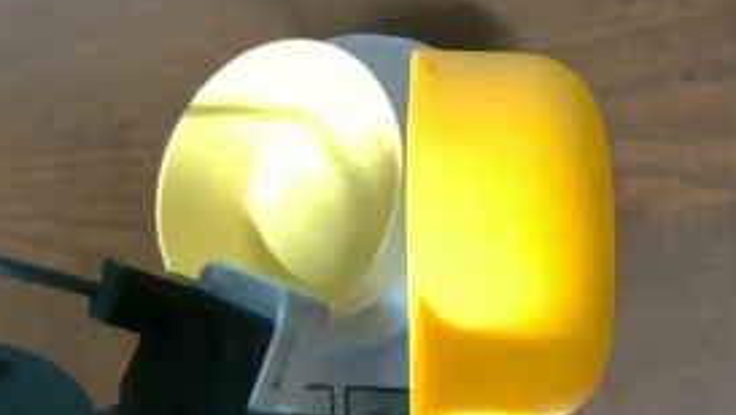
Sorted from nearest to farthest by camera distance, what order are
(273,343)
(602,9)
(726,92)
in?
(273,343) < (726,92) < (602,9)

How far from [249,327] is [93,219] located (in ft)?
0.938

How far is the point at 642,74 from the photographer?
0.365 metres

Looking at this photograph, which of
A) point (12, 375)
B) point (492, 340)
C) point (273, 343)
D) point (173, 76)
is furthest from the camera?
point (173, 76)

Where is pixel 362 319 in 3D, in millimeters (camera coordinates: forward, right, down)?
(364, -2, 47)

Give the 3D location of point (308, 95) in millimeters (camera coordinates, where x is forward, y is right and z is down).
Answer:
(374, -24, -46)

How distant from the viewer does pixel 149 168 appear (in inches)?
19.95

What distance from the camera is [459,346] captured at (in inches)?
3.89

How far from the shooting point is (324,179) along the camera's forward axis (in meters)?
0.390

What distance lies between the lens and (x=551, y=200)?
10.2 cm

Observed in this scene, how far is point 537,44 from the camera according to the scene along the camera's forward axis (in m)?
0.393

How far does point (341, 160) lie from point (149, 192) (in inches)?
6.40

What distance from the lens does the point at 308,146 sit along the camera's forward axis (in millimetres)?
392

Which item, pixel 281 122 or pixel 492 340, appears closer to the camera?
pixel 492 340

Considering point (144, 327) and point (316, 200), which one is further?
point (316, 200)

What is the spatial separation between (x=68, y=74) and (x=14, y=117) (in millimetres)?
52

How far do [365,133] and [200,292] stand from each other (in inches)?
4.62

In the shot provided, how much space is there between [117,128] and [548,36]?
26.8 cm

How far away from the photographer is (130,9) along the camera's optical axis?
1.793 feet

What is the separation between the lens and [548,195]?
102 millimetres

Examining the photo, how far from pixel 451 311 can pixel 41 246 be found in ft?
1.607

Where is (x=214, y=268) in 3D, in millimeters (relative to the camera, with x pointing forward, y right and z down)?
(285, -49, 20)

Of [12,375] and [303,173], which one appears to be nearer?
[12,375]
